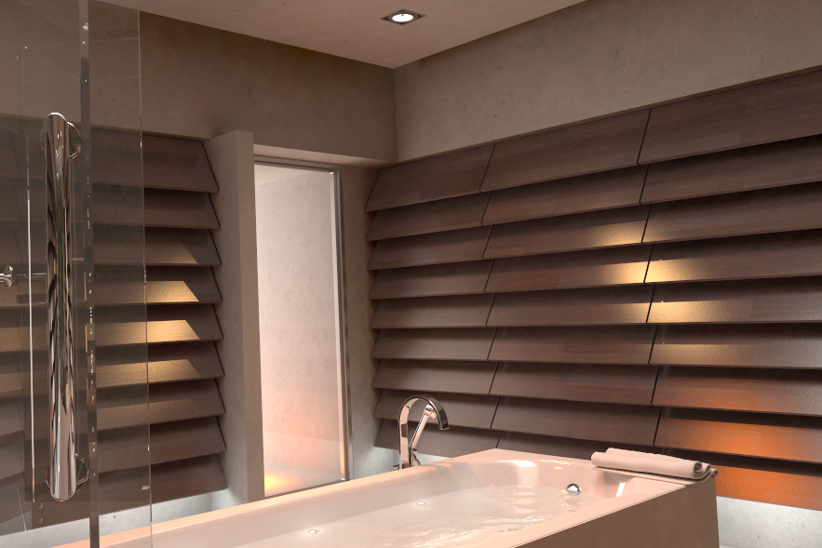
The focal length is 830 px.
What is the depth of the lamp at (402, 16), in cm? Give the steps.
Opposite edges: (381, 18), (424, 15)
Real span ≈ 20.9 cm
Span in the image = √((424 - 381)² + (18 - 15)²) = 43 px
Depth = focal length × real span / span in the image = 830 × 20.9 / 43 = 403.4 cm
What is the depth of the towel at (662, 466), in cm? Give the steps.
Opposite edges: (591, 455), (718, 473)
Real span ≈ 41.6 cm
Span in the image = √((718 - 591)² + (473 - 455)²) = 128 px
Depth = focal length × real span / span in the image = 830 × 41.6 / 128 = 269.8 cm
